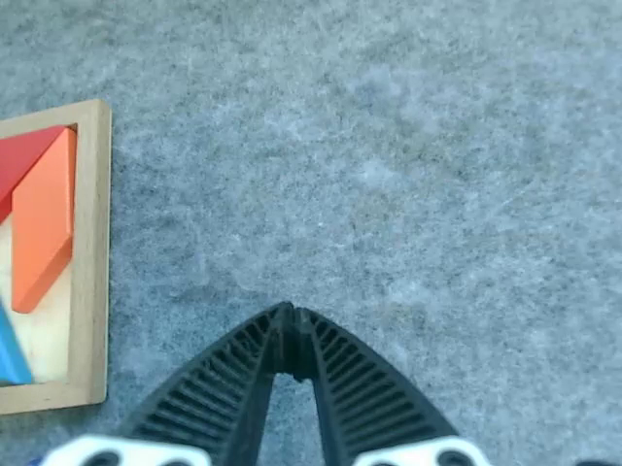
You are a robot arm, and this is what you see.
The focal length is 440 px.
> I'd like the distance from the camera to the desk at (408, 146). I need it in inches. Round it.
6 inches
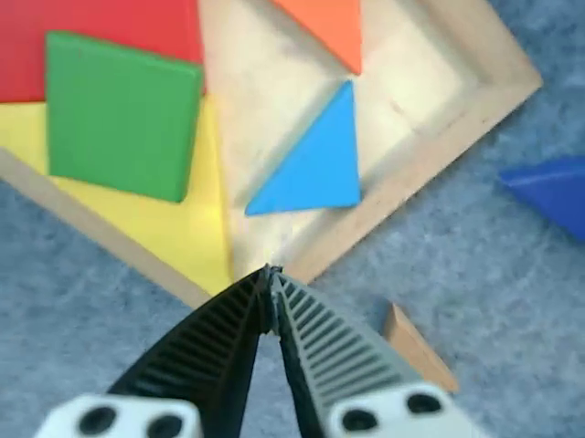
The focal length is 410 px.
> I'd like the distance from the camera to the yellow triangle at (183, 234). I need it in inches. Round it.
5 inches
